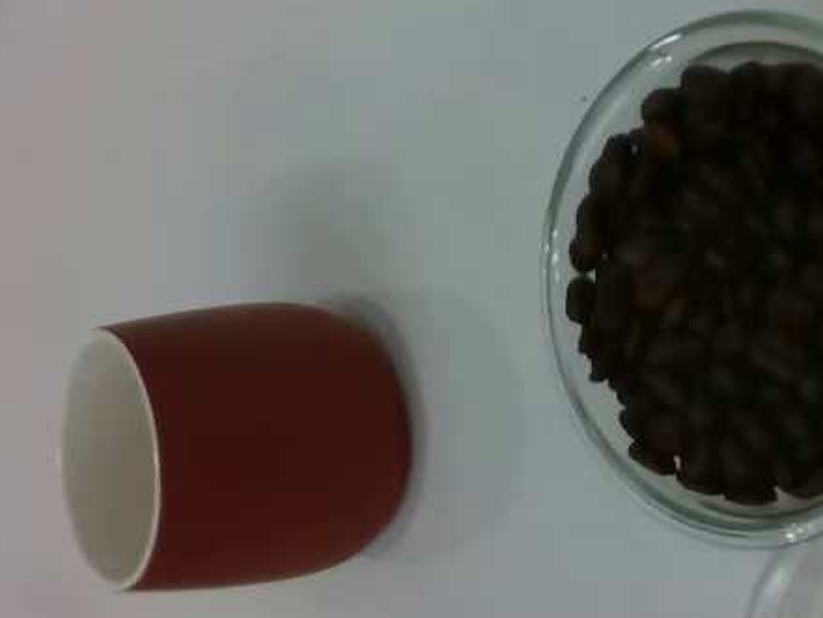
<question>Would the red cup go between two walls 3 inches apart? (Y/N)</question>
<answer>N</answer>
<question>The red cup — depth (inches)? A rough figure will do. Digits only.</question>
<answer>13</answer>
